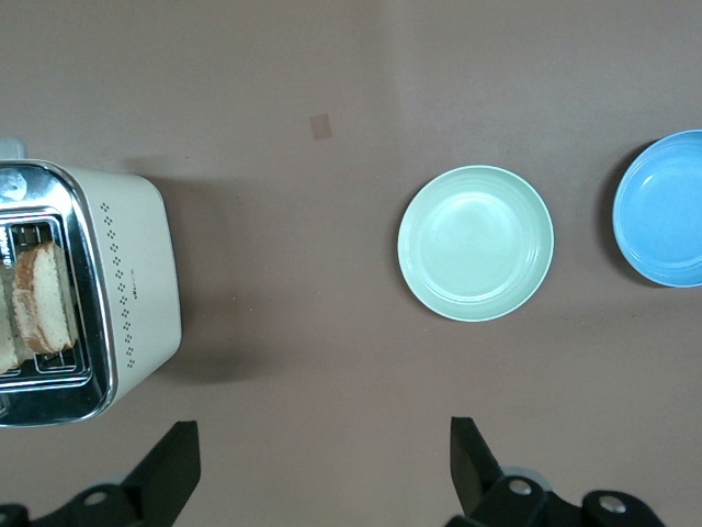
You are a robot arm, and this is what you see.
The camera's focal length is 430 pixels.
> my fingertips and the bread slice located at 45,315: how far apart?
roughly 33.9 centimetres
> Relative to the gripper, how far over to the left or right is the toaster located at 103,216?
left by 23.0 centimetres
> How much more must the gripper move forward for its fingers to be level with the toaster?
roughly 24.7 centimetres
> What's the end-effector-frame vertical offset between the gripper's line and the toaster?
up by 9.0 centimetres
